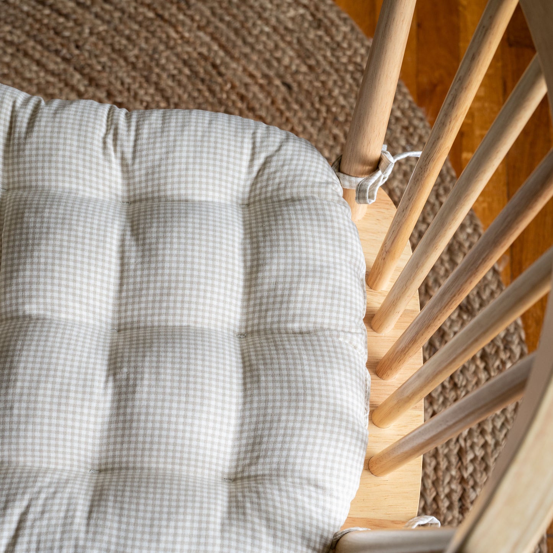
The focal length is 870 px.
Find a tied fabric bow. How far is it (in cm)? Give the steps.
Location: (373, 178)
Edges: (343, 187), (421, 152)
Apparent size = sqrt((421 - 343)^2 + (187 - 152)^2) = 85 px
Physical size: about 8.2 cm
Distance from the camera = focal length * physical size / apparent size = 870 * 8.2 / 85 = 83.9 cm
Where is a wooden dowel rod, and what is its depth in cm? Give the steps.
Location: (463, 193)
Edges: (377, 330), (540, 69)
Apparent size = sqrt((540 - 377)^2 + (330 - 69)^2) = 308 px
Physical size: about 24.8 cm
Distance from the camera = focal length * physical size / apparent size = 870 * 24.8 / 308 = 70.1 cm
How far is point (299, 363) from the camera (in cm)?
75.3
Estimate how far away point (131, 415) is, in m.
0.732
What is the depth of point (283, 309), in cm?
77.5
